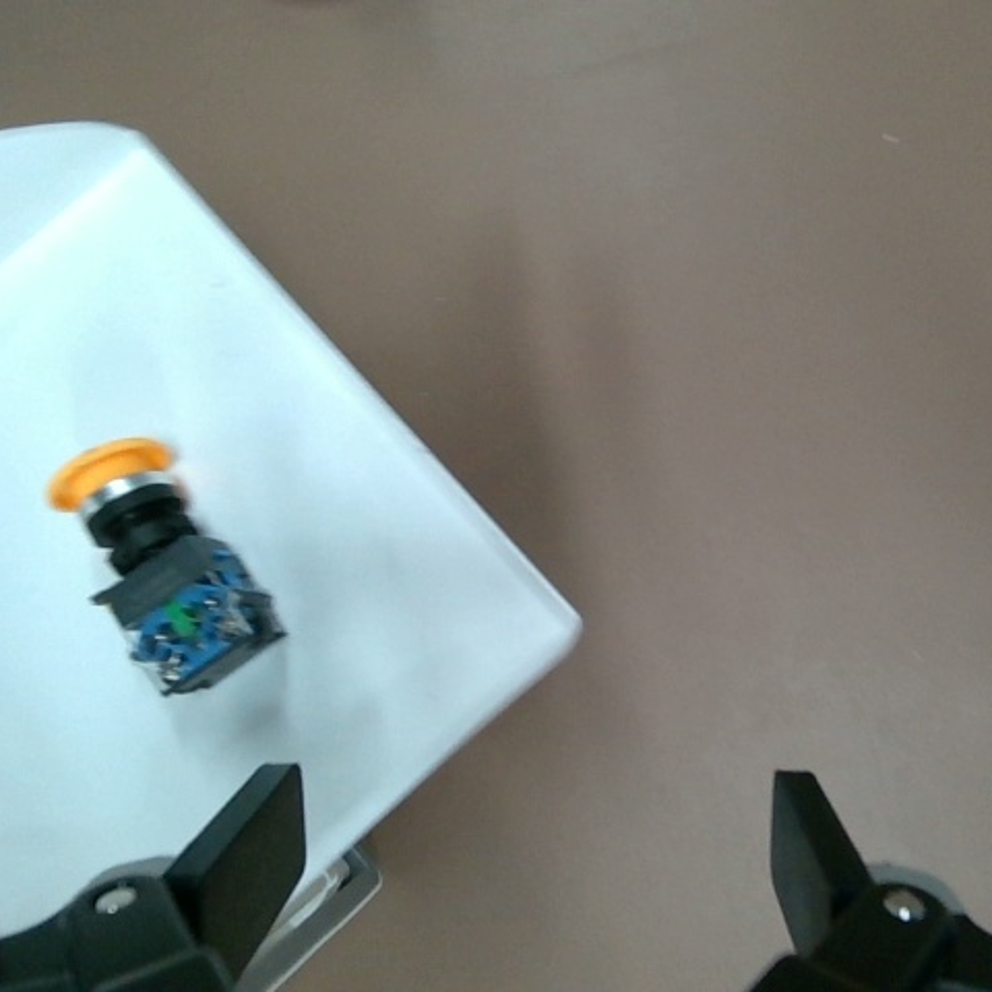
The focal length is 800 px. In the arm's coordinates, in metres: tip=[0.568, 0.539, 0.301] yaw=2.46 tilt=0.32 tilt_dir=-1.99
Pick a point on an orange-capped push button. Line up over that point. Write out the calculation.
Orange-capped push button: pixel (131, 455)
Spot straight below the gripper: (621, 701)
Gap right in the image ≈ -0.147 m
Gap up in the image ≈ 0.093 m
Image right, in the arm's axes = (cos(yaw), sin(yaw)) = (cos(2.46), sin(2.46)) = (-0.777, 0.630)
Image up, in the arm's axes = (-sin(yaw), cos(yaw)) = (-0.630, -0.777)
Move = gap right × image right + gap up × image up = -0.147 × (-0.777, 0.630) + 0.093 × (-0.630, -0.777) = (0.056, -0.165) m
Goal = tip + move = (0.568, 0.539) + (0.056, -0.165) = (0.624, 0.374) m
Length of the move = √(0.056² + (-0.165)²) = 0.174 m
Lined up before moving (within 0.02 m)? 0.174 ≥ 0.02, so no
